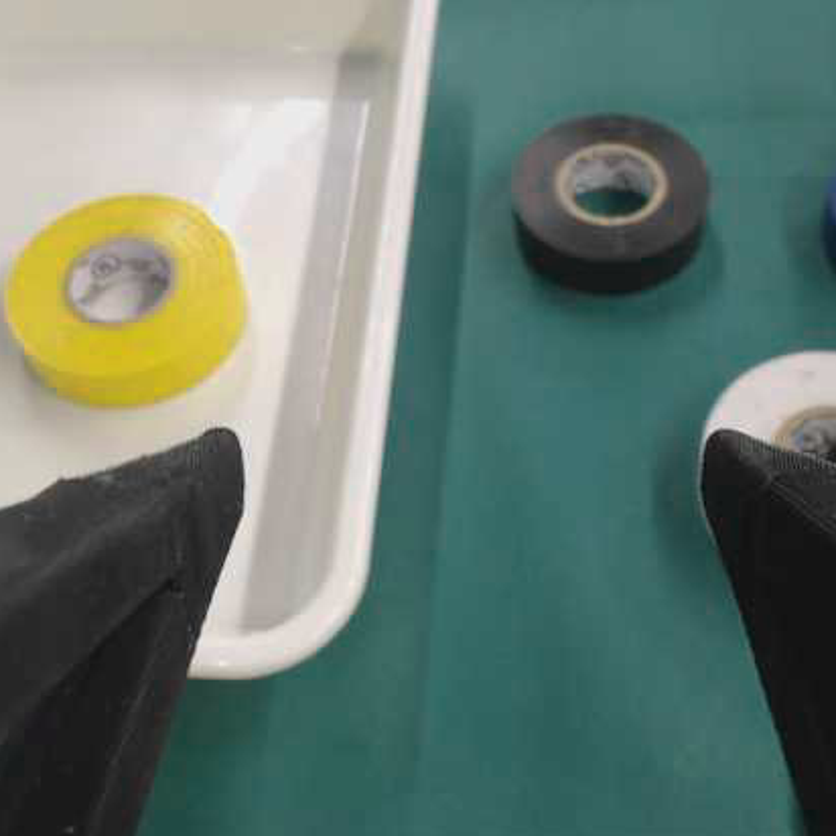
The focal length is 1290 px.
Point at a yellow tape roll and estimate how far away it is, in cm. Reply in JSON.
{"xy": [124, 297], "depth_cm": 43.1}
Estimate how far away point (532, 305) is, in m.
0.434
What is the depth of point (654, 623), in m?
0.370
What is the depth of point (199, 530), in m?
0.148
